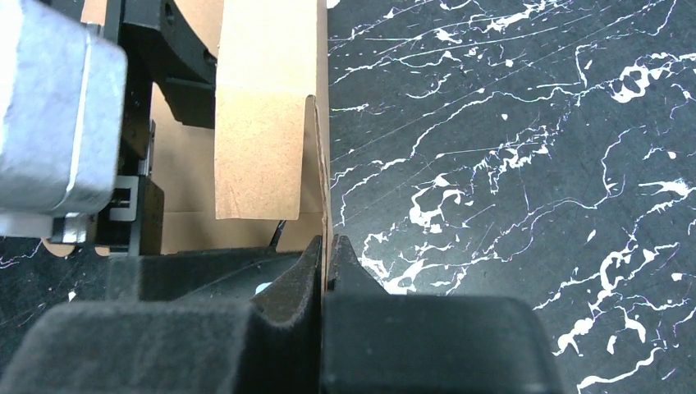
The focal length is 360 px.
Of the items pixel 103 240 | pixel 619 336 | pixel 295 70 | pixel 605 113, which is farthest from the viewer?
pixel 605 113

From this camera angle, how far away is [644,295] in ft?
0.757

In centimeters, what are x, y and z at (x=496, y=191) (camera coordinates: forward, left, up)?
(24.8, -10.3, 0.6)

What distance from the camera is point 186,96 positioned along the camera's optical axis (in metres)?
0.176

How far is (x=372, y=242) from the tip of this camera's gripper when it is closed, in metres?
0.089

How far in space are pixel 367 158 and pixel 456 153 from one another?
0.212 feet

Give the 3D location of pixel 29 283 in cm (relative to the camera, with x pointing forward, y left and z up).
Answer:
(21.9, 19.9, -5.2)

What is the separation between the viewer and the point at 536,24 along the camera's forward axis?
0.291m

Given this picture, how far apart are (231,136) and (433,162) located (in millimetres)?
175

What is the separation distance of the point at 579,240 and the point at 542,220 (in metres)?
0.027

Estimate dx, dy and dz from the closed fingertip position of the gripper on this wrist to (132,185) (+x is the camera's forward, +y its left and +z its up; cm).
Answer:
(0.0, 8.4, 2.4)

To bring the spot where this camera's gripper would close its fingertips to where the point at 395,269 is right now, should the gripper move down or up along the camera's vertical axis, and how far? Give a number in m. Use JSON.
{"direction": "down", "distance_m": 0.027}

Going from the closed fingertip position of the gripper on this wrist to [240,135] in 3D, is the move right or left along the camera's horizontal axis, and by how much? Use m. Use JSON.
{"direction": "left", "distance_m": 0.024}

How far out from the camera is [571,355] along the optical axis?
0.218 m

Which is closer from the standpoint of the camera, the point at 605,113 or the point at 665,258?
the point at 665,258

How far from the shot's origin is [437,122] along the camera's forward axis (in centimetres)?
26.2

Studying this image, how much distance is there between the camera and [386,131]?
0.258 m

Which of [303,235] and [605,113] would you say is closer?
[303,235]

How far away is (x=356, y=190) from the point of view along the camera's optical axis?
244 mm

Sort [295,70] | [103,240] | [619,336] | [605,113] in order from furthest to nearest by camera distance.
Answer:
[605,113] → [619,336] → [103,240] → [295,70]

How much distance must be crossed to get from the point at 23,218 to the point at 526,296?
250 millimetres

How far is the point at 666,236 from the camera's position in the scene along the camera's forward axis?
0.796 feet

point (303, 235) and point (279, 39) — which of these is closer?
point (279, 39)

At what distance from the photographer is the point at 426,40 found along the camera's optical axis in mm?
282

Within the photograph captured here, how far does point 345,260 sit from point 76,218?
0.290 ft

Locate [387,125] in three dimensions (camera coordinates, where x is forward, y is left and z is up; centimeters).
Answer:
(25.9, -2.8, 5.4)

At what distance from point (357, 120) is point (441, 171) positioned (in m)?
0.071
